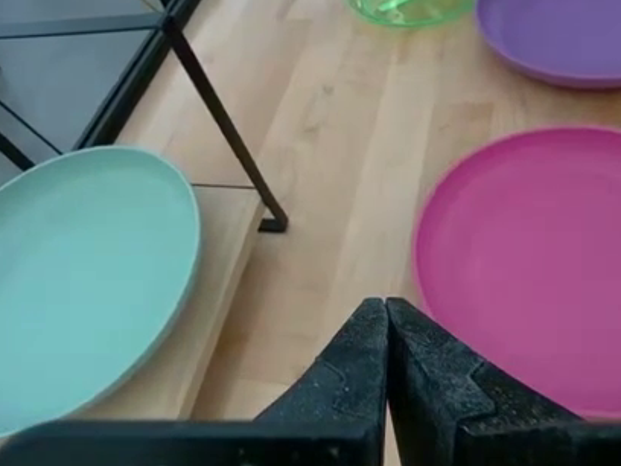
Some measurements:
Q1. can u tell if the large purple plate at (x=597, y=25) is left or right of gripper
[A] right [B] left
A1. [A]

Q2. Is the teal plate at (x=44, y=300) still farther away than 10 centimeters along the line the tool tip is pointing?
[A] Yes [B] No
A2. [A]

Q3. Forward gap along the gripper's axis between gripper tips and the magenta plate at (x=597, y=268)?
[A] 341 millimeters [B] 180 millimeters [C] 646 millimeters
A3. [B]

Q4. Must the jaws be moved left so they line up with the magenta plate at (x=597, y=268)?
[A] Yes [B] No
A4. [B]

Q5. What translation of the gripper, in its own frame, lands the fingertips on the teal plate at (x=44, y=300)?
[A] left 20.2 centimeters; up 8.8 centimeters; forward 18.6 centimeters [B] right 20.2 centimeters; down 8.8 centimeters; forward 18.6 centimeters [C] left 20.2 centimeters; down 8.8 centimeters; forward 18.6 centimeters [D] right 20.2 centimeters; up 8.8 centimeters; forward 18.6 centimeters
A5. [C]

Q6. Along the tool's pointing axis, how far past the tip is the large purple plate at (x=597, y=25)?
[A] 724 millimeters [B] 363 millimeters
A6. [B]

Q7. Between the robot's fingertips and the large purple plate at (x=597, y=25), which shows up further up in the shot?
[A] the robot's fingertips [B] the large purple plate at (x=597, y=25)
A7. [B]

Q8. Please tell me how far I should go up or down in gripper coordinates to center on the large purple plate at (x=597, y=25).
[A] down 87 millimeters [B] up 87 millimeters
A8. [B]

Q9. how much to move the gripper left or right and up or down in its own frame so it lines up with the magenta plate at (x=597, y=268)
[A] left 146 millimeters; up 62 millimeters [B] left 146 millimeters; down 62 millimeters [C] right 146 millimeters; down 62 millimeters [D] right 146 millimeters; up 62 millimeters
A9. [C]

